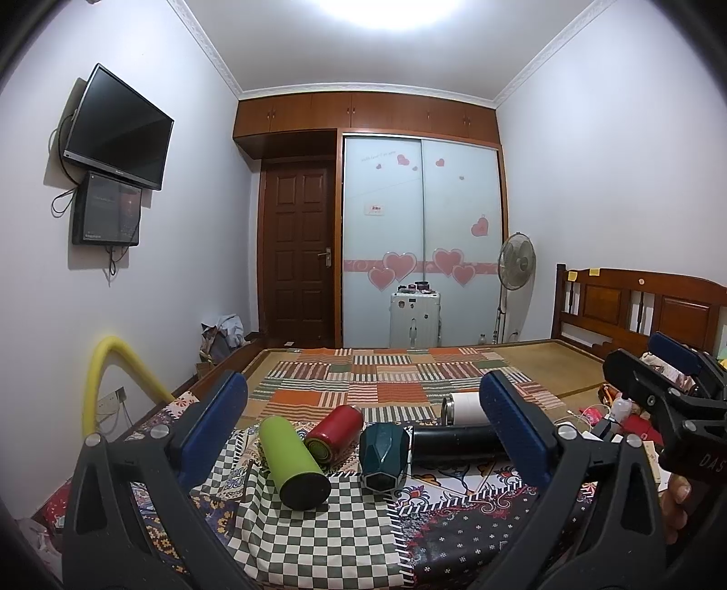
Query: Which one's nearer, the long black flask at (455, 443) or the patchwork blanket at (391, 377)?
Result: the long black flask
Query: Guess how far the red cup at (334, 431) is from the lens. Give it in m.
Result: 0.385 m
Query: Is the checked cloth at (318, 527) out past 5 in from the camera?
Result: yes
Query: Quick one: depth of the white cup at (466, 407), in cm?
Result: 40.1 cm
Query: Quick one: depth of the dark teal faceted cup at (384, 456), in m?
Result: 0.315 m
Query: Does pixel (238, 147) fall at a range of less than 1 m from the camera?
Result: no
